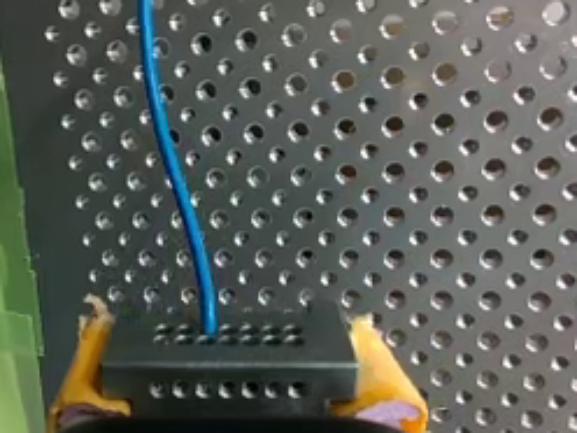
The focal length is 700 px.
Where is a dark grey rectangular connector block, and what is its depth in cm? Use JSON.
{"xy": [273, 366], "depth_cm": 11.5}
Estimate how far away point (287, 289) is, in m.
0.337
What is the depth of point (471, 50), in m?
0.283
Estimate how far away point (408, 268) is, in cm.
31.7
